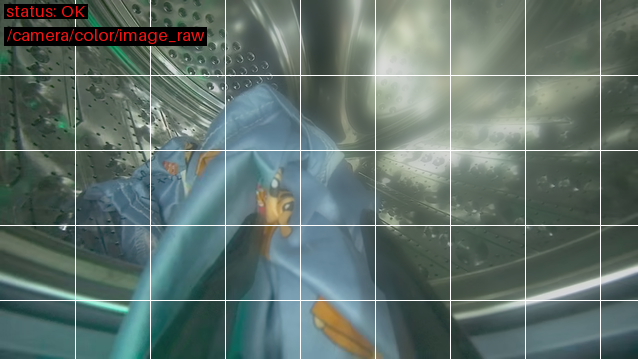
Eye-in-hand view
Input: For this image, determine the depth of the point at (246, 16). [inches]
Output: 10 inches
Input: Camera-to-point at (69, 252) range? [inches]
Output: 4 inches
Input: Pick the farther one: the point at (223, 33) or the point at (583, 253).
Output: The point at (223, 33)
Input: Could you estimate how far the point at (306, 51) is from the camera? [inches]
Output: 10 inches
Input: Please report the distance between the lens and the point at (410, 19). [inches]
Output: 10 inches
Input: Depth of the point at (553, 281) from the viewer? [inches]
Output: 4 inches
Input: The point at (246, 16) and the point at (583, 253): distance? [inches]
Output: 13 inches
